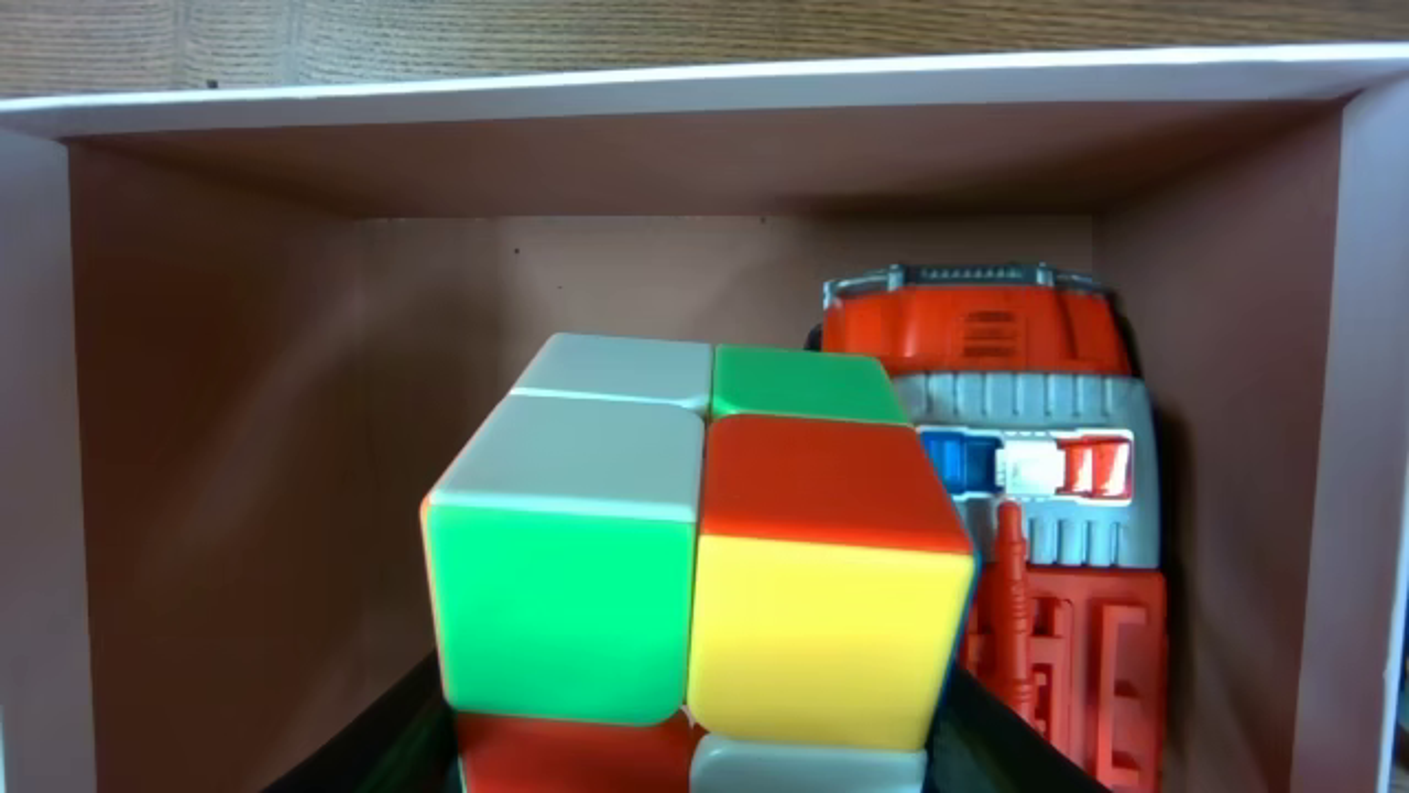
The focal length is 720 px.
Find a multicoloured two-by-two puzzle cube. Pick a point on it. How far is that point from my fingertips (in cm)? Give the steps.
Where the fingertips would meet: pixel (696, 656), depth ~ 9.5 cm
Multicoloured two-by-two puzzle cube: pixel (701, 551), depth ~ 6.4 cm
Forward = object depth - fingertip depth = 6.4 - 9.5 = -3.1 cm
Right of the fingertips ~ 0.0 cm
Down from the fingertips ~ -2.1 cm
Distance = sqrt(forward**2 + right**2 + down**2) = sqrt((-3.1)**2 + 0.0**2 + (-2.1)**2) = 3.7 cm
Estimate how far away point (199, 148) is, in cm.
12.1
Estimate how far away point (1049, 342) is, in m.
0.124
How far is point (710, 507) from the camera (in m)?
0.067
